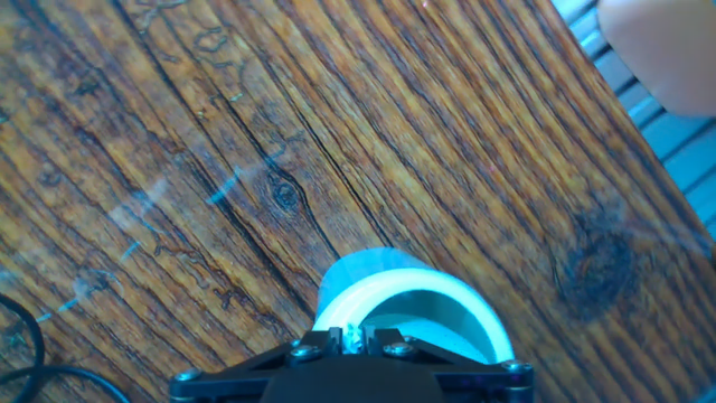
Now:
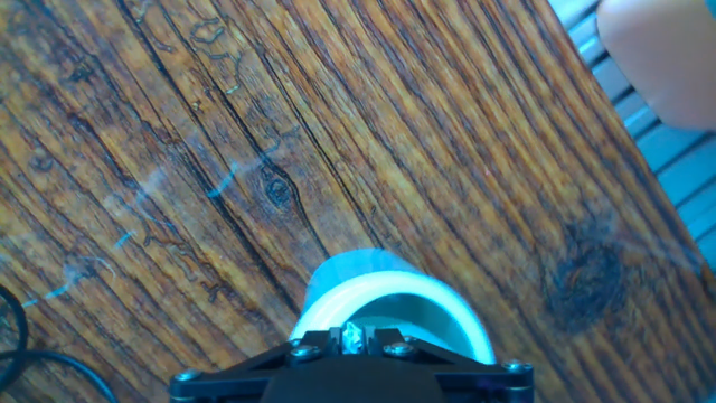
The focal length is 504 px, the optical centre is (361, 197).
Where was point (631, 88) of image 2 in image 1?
[634, 79]
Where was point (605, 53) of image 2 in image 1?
[607, 46]
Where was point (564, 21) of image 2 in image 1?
[565, 17]
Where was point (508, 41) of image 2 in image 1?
[514, 39]
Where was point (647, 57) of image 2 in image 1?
[646, 45]
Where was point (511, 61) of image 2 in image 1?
[519, 57]
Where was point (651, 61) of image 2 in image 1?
[651, 48]
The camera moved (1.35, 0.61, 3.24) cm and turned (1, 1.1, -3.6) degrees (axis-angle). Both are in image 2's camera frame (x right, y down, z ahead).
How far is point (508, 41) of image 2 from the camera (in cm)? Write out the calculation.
Match in image 1: (514, 39)
Lens distortion: small
Without the rotation = (514, 39) rotated by (-1, -1.1, 3.6) degrees = (512, 59)
Disparity in y = 59 − 41 = 18 px
Pixels from centre = 59 − 197 = -138 px
Depth = (focal length × move down − pixels from centre × move ahead) ÷ disparity = (504 × 0.61 − (-138) × 3.24) ÷ 18 = (307.44 − (-447.12)) ÷ 18 = 754.56 ÷ 18 = 41.9 cm
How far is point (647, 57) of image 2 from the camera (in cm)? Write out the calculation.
Match in image 1: (646, 45)
Lens distortion: small
Without the rotation = (646, 45) rotated by (-1, -1.1, 3.6) degrees = (641, 74)
Disparity in y = 74 − 57 = 17 px
Pixels from centre = 74 − 197 = -123 px
Depth = (focal length × move down − pixels from centre × move ahead) ÷ disparity = (504 × 0.61 − (-123) × 3.24) ÷ 17 = (307.44 − (-398.52)) ÷ 17 = 705.96 ÷ 17 = 41.5 cm
